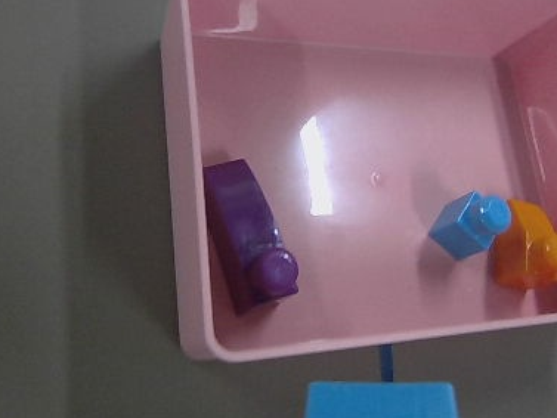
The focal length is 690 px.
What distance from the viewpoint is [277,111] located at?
45.9 cm

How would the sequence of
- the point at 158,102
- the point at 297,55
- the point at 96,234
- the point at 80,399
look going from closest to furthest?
the point at 80,399, the point at 96,234, the point at 158,102, the point at 297,55

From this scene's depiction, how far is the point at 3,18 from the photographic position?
43.4 centimetres

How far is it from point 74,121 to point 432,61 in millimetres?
259

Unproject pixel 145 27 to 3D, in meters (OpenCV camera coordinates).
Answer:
(-0.087, -0.120, 0.456)

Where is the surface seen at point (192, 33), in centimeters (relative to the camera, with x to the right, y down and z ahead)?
(-5.7, -11.7, 45.8)

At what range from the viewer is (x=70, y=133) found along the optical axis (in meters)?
0.42

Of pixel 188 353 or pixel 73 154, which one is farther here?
pixel 73 154

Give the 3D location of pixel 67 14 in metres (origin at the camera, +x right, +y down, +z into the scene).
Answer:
(-0.134, -0.124, 0.445)

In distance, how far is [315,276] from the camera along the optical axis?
0.43m

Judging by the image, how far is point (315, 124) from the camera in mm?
464

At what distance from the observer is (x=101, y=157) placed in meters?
0.42

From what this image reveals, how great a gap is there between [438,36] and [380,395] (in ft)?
1.28

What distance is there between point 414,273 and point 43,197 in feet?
0.76

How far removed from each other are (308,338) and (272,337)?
0.02 m

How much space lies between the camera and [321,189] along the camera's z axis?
449 mm

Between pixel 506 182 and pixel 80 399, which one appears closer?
pixel 80 399

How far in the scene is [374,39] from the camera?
0.48 m

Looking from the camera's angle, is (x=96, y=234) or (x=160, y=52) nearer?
(x=96, y=234)

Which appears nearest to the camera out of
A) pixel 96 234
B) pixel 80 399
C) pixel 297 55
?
pixel 80 399

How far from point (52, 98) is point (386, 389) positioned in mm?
336

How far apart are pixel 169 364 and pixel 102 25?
8.59 inches

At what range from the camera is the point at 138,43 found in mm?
452
